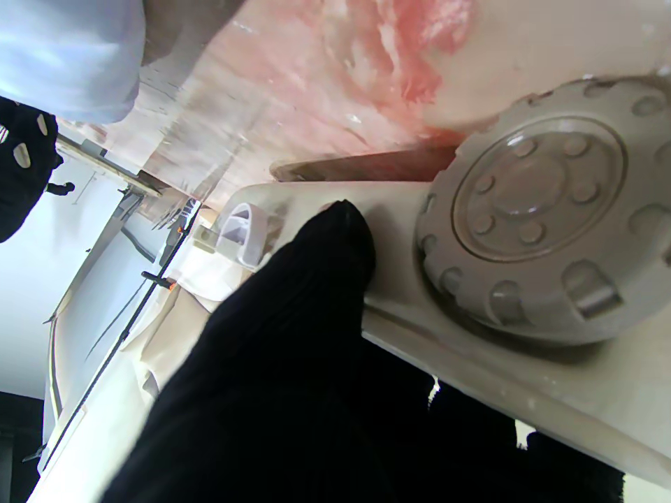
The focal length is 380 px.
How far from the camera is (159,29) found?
0.165 meters

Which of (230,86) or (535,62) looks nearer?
(535,62)

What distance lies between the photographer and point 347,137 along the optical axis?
171mm

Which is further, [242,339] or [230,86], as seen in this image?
[230,86]

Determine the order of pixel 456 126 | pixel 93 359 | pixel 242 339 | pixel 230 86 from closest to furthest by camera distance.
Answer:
pixel 242 339
pixel 456 126
pixel 230 86
pixel 93 359

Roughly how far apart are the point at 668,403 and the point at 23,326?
3.976 metres

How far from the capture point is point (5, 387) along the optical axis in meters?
3.295

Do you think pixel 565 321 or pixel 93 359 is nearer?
pixel 565 321

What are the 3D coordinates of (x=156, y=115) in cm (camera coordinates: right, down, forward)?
(-13.4, -10.2, 29.5)

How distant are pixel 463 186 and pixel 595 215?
31 millimetres

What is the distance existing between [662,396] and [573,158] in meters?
0.064

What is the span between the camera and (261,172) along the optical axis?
0.975 feet

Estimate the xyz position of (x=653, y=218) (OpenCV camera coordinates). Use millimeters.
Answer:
(57, -6, 65)

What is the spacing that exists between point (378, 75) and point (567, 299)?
0.286 feet

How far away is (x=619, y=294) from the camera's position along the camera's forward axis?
0.217 feet

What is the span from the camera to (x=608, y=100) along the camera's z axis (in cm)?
7.7

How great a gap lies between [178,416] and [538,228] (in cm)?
7.5

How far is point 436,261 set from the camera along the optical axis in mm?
93

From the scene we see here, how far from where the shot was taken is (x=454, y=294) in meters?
0.090

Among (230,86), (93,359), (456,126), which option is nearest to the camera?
(456,126)

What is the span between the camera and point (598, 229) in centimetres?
7.1

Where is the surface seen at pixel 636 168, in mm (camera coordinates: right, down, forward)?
(58, -16, 70)

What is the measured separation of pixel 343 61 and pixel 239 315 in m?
0.093
